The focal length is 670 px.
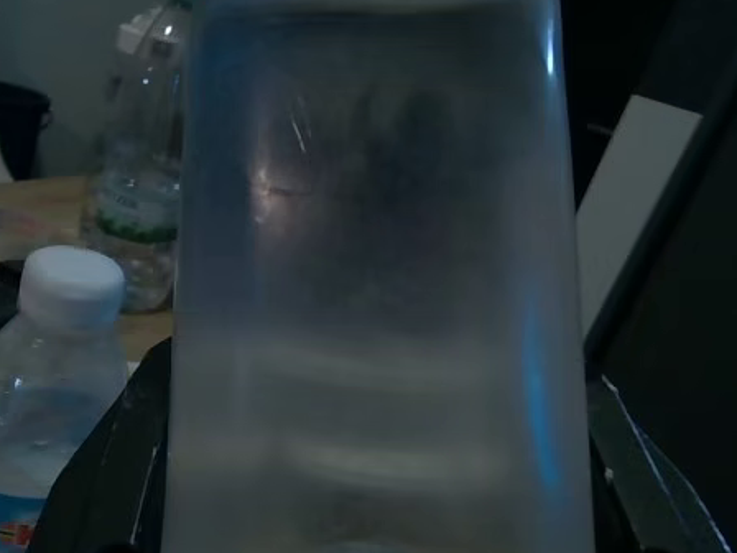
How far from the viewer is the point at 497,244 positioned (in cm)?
6.8

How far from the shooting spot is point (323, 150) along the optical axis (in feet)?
0.223

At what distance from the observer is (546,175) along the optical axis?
0.230ft

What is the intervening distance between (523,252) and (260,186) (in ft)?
0.090

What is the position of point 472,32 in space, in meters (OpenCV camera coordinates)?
(0.011, -0.025, 0.068)

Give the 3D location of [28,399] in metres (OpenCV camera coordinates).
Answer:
(-0.102, 0.037, 0.191)

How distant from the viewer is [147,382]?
7.5cm

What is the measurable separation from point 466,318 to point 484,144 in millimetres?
18

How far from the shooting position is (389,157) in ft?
0.223

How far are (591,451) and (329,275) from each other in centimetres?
3.4

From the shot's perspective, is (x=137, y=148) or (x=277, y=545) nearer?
(x=277, y=545)

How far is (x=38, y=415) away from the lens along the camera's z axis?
0.193 m

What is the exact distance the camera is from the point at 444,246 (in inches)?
2.64

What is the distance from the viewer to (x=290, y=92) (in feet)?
0.226

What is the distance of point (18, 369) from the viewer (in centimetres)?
19.1

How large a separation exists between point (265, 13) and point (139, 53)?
1.475ft

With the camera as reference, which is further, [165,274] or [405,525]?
[165,274]

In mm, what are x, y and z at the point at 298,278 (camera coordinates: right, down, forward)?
(-7, 0, 67)

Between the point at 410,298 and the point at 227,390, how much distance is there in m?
0.021

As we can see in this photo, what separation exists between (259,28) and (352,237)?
2.5 cm

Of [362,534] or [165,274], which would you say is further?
[165,274]
